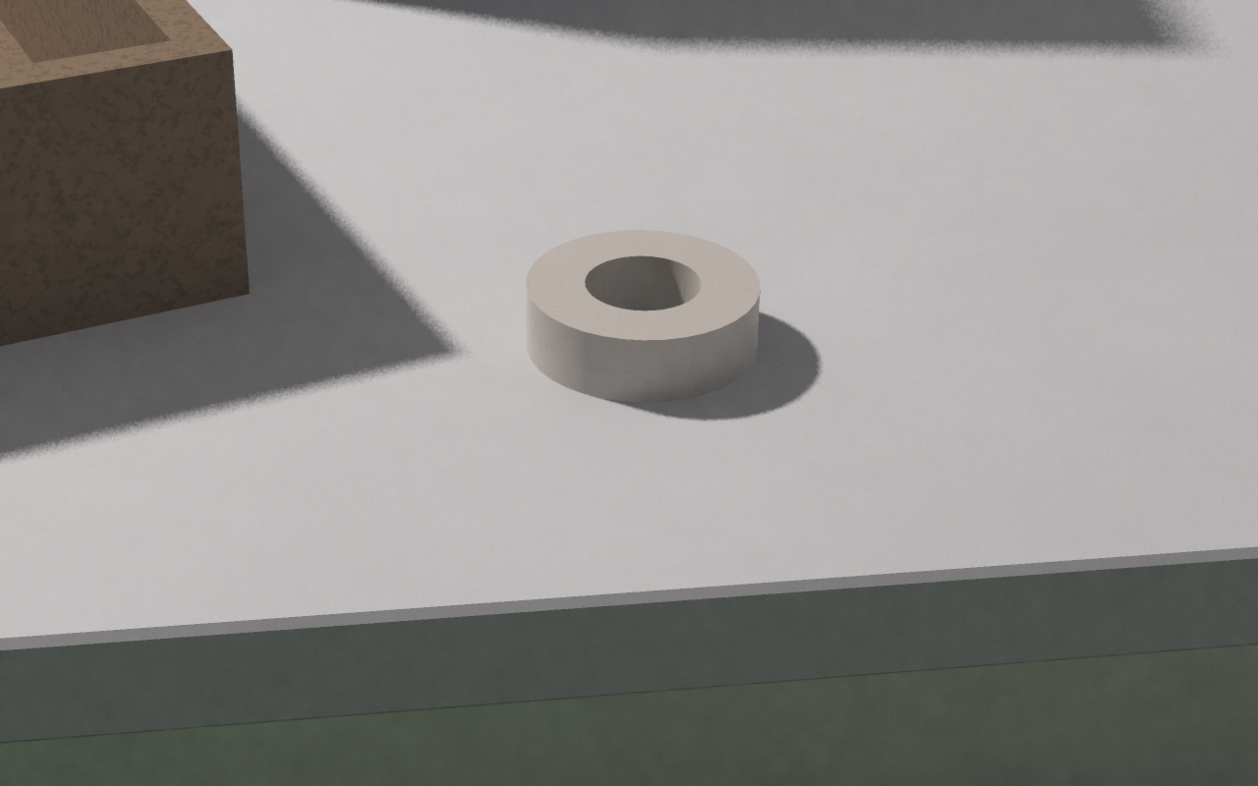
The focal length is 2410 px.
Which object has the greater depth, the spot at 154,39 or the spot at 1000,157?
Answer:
the spot at 1000,157
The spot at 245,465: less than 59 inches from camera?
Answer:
yes
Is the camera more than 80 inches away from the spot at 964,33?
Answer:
no
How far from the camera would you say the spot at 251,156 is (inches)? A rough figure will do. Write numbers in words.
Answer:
thirty inches
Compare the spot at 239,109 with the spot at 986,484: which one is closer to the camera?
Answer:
the spot at 986,484
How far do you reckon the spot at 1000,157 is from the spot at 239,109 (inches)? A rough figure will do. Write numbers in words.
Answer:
ten inches
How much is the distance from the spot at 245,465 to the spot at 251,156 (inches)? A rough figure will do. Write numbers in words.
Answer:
seven inches
